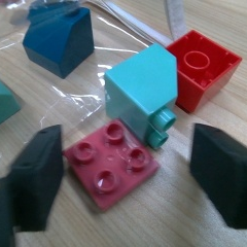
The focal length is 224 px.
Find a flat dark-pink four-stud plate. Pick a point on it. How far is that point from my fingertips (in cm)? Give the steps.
Where the fingertips would meet: pixel (125, 136), depth ~ 11.2 cm
Flat dark-pink four-stud plate: pixel (111, 167), depth ~ 9.6 cm
Ahead = object depth - fingertip depth = 9.6 - 11.2 = -1.6 cm
Right of the fingertips ~ -0.7 cm
Down from the fingertips ~ 1.2 cm
Total distance = sqrt(ahead**2 + right**2 + down**2) = sqrt((-1.6)**2 + (-0.7)**2 + 1.2**2) = 2.1 cm
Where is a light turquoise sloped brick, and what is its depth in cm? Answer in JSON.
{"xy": [142, 93], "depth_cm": 9.0}
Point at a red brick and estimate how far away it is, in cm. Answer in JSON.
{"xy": [204, 70], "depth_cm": 10.9}
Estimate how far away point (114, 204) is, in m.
0.098
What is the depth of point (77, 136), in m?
0.116
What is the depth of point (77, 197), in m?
0.100
